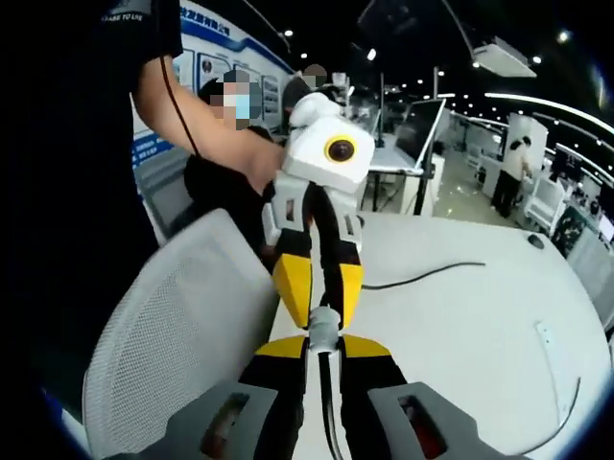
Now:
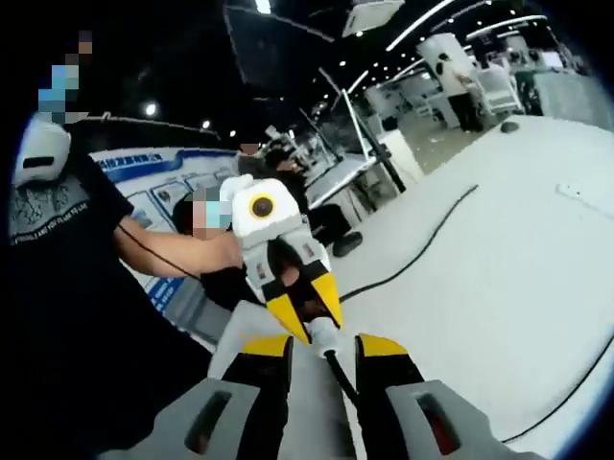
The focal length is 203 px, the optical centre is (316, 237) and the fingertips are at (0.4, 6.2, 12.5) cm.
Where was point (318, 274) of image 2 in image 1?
[349, 260]
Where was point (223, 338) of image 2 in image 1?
[179, 237]
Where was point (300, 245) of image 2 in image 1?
[342, 213]
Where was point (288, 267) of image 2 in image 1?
[312, 224]
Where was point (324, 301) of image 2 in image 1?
[344, 293]
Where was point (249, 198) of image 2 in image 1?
[336, 132]
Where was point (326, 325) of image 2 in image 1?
[334, 321]
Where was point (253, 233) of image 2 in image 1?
[310, 166]
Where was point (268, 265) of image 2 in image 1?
[300, 209]
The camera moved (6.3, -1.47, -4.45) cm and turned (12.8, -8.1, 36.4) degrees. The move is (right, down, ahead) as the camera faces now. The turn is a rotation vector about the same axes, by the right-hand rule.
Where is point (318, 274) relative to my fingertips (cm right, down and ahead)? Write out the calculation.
Same point in image 1: (349, 260)
Lens distortion: small
With the camera's turn undone = (349, 260) rotated by (-12.8, 8.1, -36.4) degrees = (402, 271)
Shift in x = 402 - 318 = 84 px
Pixels from centre = 402 - 316 = 86 px
Depth = (focal length · move right - pixels from centre · move ahead) / shift = (203 · 6.3 - 86 · (-4.45)) / 84 = (1278.9 - (-382.7)) / 84 = 1661.6 / 84 = 19.8 cm
Right of the camera = (x - centre x) · depth / focal length = (318 - 316) · 19.8 / 203 = 0.2 cm
Down from the camera = (y - centre y) · depth / focal length = (274 - 237) · 19.8 / 203 = 3.6 cm
Offset = (right, down, depth) - fingertips = (0.2, 3.6, 19.8) - (0.4, 6.2, 12.5) = (-0.2, -2.6, 7.3) cm
Between the fingers? no
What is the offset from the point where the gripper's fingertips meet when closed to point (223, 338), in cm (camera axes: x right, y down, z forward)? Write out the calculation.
Same point in image 1: (179, 237)
Lens distortion: too large to triangulate
Depth by eye ≈ 29.4 cm
Right of the camera ≈ -16.2 cm
Down from the camera ≈ 17.6 cm
Offset = (right, down, depth) - fingertips = (-16.2, 17.6, 29.4) - (0.4, 6.2, 12.5) = (-16.6, 11.4, 16.9) cm
Between the fingers? no
